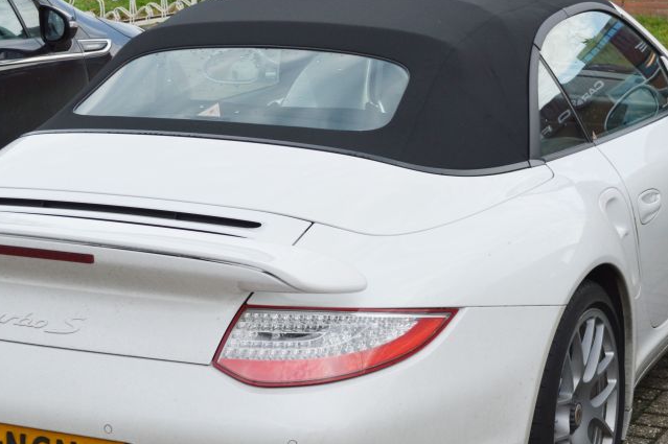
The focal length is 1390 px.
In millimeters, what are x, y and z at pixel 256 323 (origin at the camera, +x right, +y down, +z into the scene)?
(-168, 221, 3013)

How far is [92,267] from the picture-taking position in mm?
3100

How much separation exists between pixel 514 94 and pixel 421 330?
1068mm

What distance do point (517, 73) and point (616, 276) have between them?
25.4 inches

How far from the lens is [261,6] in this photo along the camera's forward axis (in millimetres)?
4316

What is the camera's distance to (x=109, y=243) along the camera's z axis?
3.02 metres

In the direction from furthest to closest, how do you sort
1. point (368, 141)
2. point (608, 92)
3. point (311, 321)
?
point (608, 92) → point (368, 141) → point (311, 321)

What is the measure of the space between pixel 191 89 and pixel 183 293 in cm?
119

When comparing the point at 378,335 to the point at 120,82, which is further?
the point at 120,82

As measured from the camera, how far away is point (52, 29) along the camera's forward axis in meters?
6.42

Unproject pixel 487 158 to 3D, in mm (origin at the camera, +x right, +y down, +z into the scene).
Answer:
(413, -171, 3727)

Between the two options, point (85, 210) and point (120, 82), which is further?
point (120, 82)

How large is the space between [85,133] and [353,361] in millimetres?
1341

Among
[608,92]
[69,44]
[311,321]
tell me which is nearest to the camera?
[311,321]

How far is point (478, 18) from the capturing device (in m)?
4.07

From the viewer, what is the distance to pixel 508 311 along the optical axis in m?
3.32

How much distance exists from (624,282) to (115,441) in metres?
1.60

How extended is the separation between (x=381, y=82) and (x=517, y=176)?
465 millimetres

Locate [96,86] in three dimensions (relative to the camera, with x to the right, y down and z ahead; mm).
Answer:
(-728, -417, 4292)

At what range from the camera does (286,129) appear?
3.81m

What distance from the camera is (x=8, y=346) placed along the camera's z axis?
10.4 feet

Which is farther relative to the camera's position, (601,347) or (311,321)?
(601,347)

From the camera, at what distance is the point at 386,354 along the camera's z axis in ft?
9.94
